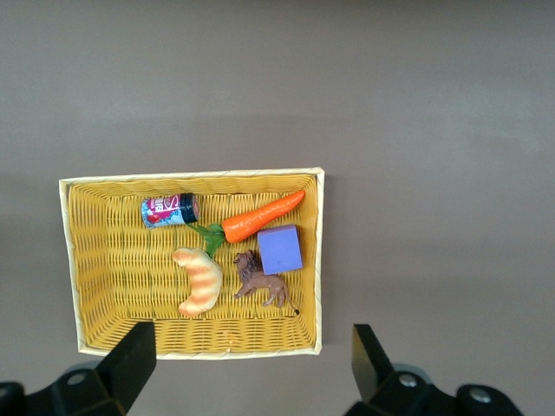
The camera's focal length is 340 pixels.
By my estimate, pixel 433,232 is 22in from the camera.
By my estimate, pixel 414,108 is 21in from the camera.
By my estimate, pixel 473,268 is 22in from the camera.
By my estimate, pixel 361,175 is 22in from the camera.
